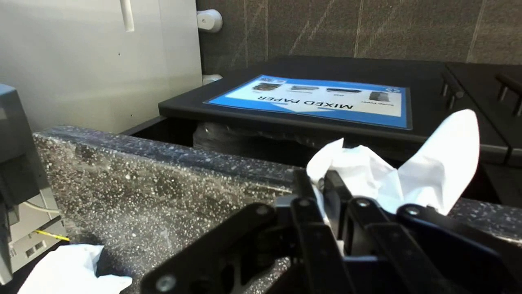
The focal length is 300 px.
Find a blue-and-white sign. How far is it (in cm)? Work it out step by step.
Location: (367, 103)
Edge pixels: (237, 87), (409, 108)
Span in pixels = √((409 - 237)² + (108 - 87)²) = 173 px
Actual span ≈ 28.1 cm
Distance from the camera = focal length × actual span / span in pixels = 300 × 28.1 / 173 = 48.7 cm
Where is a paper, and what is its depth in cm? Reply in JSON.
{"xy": [428, 182], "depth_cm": 15.8}
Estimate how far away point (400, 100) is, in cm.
46.0
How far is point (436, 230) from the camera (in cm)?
10.8
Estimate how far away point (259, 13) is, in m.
1.021
